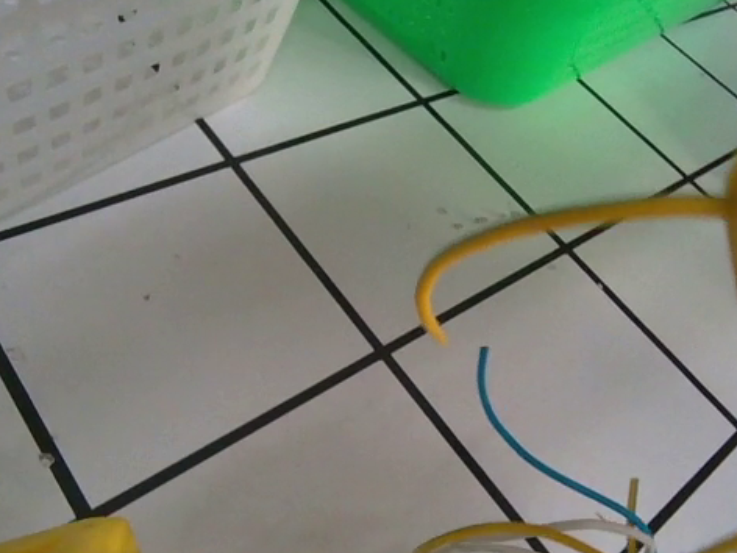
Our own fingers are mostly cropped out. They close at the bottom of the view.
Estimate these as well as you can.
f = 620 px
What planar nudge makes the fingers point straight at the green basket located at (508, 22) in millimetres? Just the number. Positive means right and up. [31, 72]
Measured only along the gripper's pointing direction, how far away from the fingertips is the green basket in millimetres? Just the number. 212
